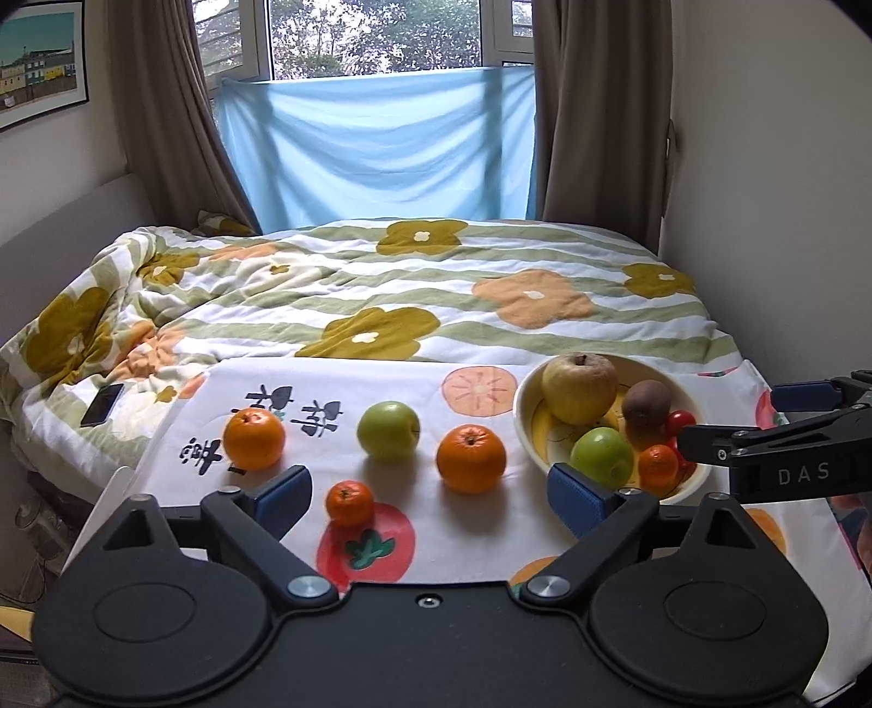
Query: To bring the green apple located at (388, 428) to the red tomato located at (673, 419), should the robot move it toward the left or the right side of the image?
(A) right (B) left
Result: (A) right
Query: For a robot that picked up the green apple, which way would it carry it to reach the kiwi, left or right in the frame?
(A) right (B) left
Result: (A) right
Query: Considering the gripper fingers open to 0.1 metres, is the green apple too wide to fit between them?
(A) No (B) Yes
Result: (A) No
